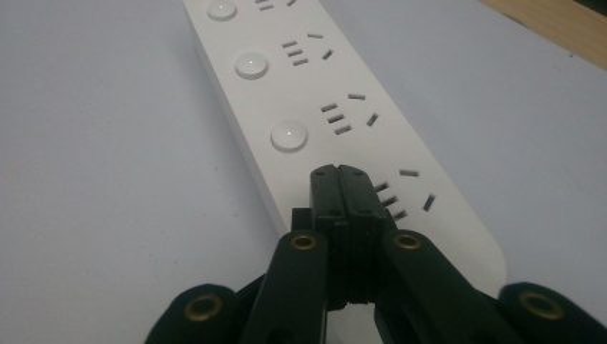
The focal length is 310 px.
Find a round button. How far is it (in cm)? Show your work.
Pixel: (289, 134)
Edges: (271, 136), (307, 136)
Span in the image = 307 − 271 = 36 px
Actual span ≈ 1.4 cm
Distance from the camera = focal length × actual span / span in the image = 310 × 1.4 / 36 = 12.1 cm
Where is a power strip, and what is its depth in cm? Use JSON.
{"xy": [315, 116], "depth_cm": 13.3}
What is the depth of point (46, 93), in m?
0.169
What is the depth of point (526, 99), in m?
0.187
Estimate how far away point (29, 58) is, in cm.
18.0
